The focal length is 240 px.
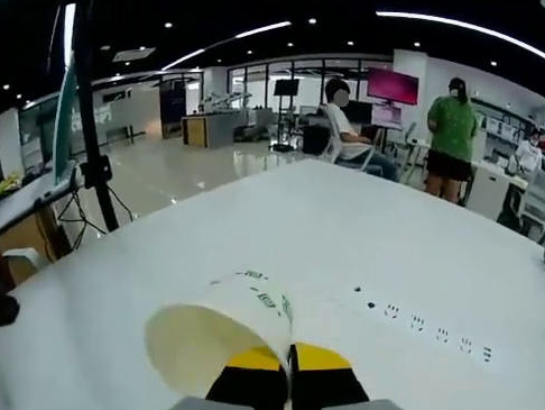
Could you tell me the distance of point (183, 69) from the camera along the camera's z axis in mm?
5687

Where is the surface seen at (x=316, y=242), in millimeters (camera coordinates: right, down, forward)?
(84, 70, 437)

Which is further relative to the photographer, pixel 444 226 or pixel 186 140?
pixel 186 140

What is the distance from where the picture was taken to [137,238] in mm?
441

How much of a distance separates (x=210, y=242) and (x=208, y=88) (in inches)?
250.35

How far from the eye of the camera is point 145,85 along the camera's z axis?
5.203m

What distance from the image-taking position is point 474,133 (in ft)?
4.447

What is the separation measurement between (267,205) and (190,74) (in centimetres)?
658.8

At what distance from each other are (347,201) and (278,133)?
410.8cm

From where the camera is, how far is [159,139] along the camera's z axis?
6104 millimetres

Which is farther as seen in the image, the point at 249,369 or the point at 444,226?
the point at 444,226

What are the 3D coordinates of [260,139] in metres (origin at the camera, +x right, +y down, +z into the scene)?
(-0.281, -1.507, 5.326)

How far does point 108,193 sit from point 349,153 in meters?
1.766

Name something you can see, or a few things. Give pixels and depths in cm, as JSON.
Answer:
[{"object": "power strip", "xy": [426, 330], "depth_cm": 23.7}]

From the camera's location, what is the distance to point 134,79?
4.931 metres

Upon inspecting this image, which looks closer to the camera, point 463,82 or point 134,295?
point 134,295

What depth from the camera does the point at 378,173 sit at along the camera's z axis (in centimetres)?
190.0

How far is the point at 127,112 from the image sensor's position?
5088 mm
